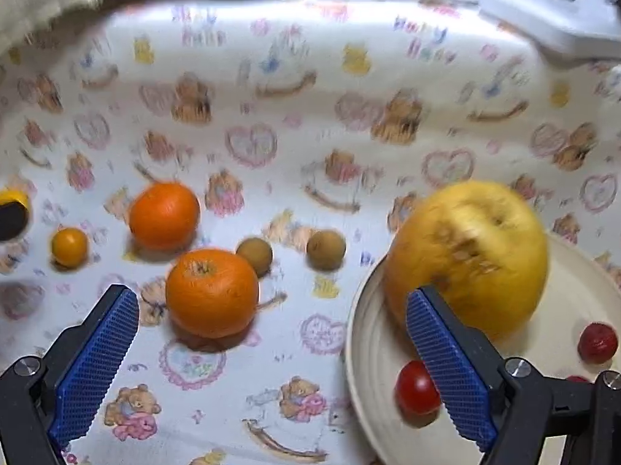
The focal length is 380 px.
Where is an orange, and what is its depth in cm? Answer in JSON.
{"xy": [212, 293], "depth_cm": 17.7}
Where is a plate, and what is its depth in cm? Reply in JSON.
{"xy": [372, 361], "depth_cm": 17.0}
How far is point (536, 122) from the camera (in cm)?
19.3
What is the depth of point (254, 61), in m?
0.212
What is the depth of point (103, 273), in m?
0.230
